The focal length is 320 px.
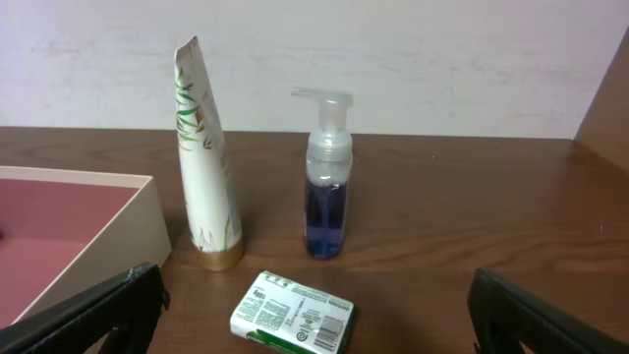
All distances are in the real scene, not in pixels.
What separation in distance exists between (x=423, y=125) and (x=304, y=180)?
0.29m

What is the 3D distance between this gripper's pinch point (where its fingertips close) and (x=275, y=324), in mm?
167

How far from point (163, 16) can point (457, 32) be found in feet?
1.58

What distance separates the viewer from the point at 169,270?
31.4 centimetres

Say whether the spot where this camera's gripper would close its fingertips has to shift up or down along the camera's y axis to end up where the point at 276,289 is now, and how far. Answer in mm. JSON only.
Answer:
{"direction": "down", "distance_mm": 60}

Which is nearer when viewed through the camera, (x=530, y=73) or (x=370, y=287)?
(x=370, y=287)

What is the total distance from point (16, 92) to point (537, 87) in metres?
0.94

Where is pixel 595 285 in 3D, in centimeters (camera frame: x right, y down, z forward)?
(28.2, 11.0, 31.5)

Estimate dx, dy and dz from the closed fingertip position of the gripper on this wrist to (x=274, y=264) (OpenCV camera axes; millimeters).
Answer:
(-38, 56, 232)

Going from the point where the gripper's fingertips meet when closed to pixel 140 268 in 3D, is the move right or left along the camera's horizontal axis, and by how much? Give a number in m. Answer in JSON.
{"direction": "left", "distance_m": 0.050}

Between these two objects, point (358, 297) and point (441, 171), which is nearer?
point (358, 297)

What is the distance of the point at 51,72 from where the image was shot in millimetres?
554

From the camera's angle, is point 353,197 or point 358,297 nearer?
point 358,297

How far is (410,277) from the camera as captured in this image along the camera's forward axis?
1.040 ft

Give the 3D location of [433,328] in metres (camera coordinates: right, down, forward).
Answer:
(0.104, 0.130, 0.269)

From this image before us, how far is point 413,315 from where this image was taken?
0.920ft

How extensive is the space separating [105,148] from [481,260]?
22.67 inches

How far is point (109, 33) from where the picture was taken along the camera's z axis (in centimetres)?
52.2

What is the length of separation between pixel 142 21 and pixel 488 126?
64.4cm

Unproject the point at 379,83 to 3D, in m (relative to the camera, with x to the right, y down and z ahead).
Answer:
(0.122, -0.165, 0.568)

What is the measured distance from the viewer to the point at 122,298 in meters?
0.08

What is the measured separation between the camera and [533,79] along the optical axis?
1.859ft

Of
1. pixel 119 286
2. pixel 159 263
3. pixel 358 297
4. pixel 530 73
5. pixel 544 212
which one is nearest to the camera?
pixel 119 286

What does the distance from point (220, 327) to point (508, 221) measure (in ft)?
1.18

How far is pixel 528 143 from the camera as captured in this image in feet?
2.01

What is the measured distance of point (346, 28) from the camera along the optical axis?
0.52m

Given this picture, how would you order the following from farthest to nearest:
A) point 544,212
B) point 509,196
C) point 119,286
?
point 509,196 > point 544,212 > point 119,286
